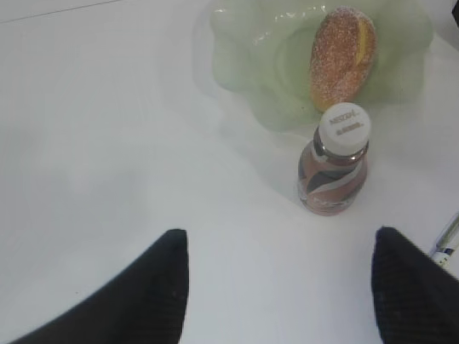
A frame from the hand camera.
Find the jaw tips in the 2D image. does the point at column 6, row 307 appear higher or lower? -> The point at column 6, row 307 is lower in the 2D image.
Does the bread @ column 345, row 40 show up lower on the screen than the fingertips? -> No.
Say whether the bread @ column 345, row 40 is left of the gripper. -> No
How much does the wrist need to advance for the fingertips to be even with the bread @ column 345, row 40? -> About 12.1 in along the axis.
